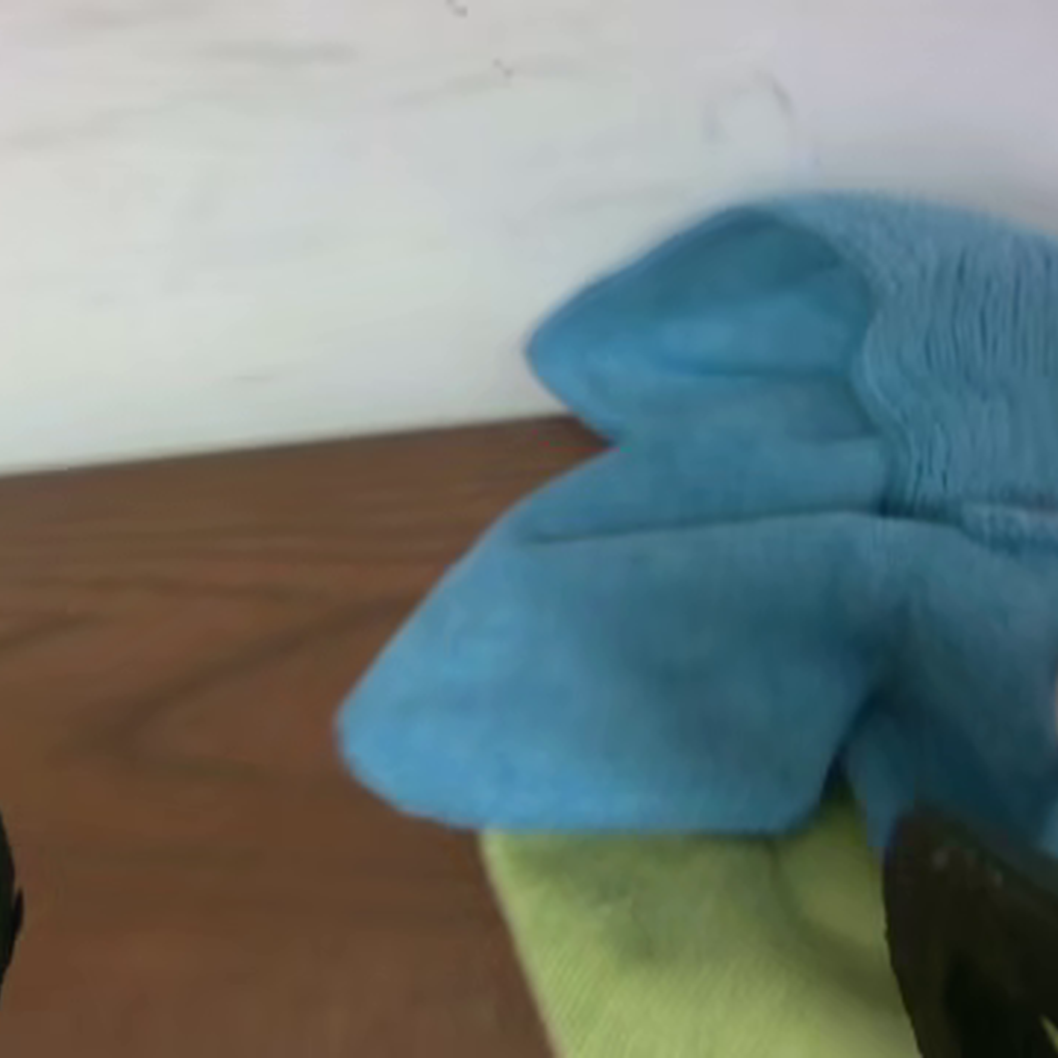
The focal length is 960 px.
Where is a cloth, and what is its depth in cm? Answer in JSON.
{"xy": [950, 471], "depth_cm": 23.8}
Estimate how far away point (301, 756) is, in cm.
27.1
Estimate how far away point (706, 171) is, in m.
0.250
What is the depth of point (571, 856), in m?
0.218
